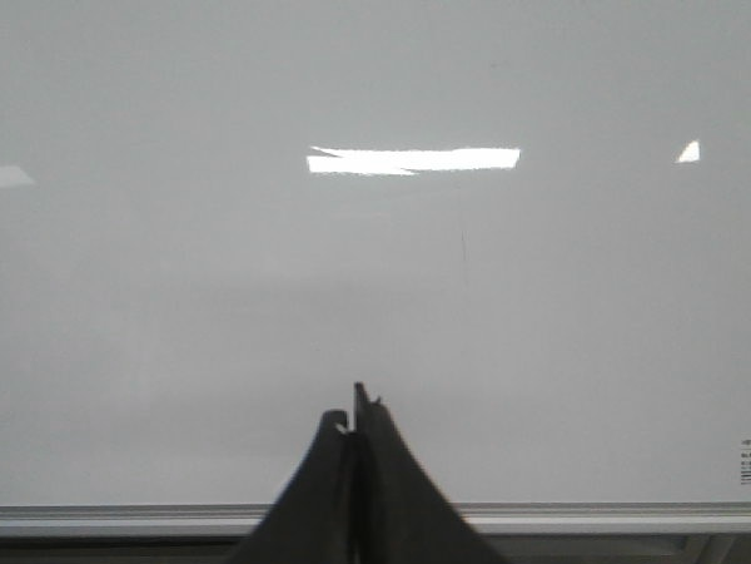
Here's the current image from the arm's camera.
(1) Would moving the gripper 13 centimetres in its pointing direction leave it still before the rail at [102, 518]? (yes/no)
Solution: Yes.
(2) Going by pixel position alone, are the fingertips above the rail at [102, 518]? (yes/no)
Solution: Yes.
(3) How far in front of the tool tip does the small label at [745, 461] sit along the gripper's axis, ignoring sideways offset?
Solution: 20.3 centimetres.
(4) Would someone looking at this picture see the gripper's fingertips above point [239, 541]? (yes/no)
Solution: Yes.
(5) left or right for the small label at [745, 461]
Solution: Right.
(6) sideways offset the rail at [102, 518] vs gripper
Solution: Left 15.4 centimetres.
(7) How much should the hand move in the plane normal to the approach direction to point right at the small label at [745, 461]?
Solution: Right 22.5 centimetres, down 14.9 centimetres.
